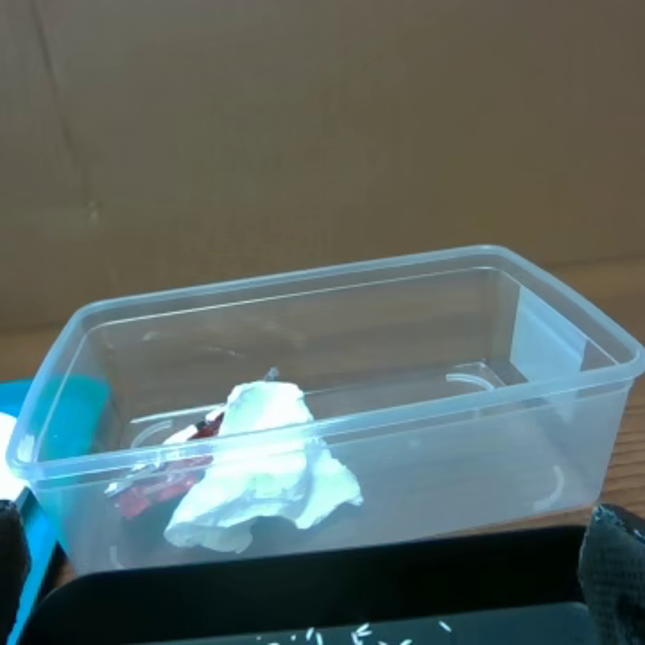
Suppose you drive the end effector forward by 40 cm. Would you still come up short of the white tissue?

no

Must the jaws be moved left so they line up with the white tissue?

yes

